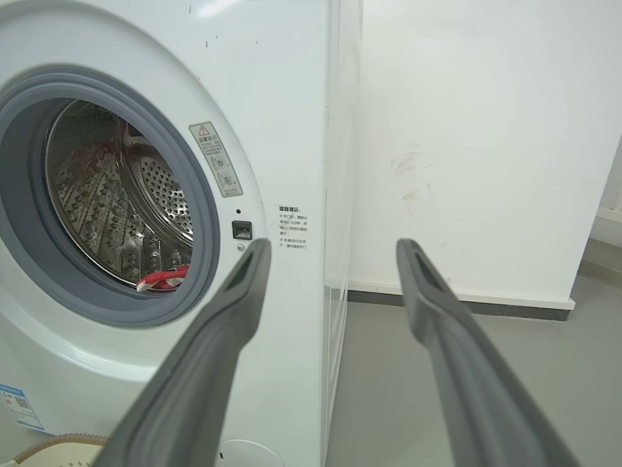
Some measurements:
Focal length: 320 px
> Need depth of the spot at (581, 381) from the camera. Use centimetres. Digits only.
74.9
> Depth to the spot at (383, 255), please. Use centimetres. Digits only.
100.5
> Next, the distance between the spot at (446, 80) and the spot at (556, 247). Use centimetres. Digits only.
57.5
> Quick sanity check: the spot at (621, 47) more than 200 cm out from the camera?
No
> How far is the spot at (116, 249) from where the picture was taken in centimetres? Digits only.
73.5
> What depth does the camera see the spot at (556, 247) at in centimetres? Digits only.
88.3
